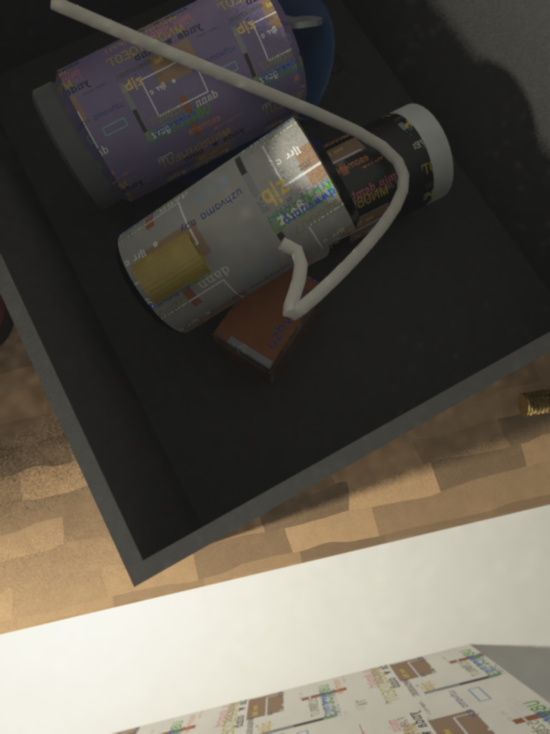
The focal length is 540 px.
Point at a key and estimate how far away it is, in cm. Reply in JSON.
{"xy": [304, 21], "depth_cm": 34.7}
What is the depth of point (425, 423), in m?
0.366
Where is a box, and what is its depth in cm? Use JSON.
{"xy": [264, 328], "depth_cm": 32.8}
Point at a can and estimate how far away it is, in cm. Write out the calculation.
Location: (244, 223)
Endpoints: (131, 291), (333, 166)
Size in the image = √((333 − 131)² + (291 − 166)²) = 238 px
Physical size ≈ 12.0 cm
Depth = focal length × physical size ÷ size in the image = 540 × 12.0 ÷ 238 = 27.2 cm
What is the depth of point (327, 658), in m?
0.964
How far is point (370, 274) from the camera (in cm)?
38.8
